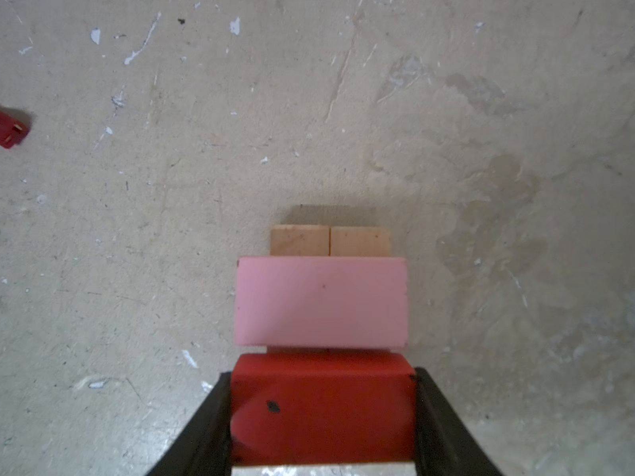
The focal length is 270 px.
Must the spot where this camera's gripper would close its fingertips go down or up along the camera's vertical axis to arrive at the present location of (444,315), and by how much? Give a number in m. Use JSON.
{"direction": "up", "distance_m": 0.018}

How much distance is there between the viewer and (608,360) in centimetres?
11.7

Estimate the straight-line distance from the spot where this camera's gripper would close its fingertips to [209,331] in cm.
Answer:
5.7

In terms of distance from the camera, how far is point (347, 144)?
5.02 inches

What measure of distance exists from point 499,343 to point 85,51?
23.9 cm

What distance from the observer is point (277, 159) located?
0.128 meters

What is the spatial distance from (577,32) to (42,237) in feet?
0.897

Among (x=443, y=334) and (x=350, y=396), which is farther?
(x=443, y=334)

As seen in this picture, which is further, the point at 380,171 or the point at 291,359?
the point at 380,171

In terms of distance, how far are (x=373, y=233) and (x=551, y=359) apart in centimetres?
9.5

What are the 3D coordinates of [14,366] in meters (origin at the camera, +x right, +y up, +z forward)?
(-0.140, -0.056, 0.124)

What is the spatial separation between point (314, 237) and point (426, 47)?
0.341 feet

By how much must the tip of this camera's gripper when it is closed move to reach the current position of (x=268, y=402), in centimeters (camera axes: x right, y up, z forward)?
(-1.4, 0.1, -1.0)

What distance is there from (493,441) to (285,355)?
10.0 centimetres

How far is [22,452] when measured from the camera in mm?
121

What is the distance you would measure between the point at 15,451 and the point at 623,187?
0.298 metres

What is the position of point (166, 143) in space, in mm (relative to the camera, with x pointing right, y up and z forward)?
(-73, 43, 130)

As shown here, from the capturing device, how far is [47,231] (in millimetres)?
128

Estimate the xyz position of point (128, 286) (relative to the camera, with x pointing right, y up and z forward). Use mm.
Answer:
(-88, -21, 125)

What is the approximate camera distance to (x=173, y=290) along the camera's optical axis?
0.125 metres

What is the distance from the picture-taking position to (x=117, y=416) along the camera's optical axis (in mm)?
121

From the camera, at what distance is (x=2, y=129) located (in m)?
0.125

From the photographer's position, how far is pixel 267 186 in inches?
5.00

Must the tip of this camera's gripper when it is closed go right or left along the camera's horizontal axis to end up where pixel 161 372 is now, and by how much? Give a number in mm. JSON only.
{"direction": "left", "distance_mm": 70}
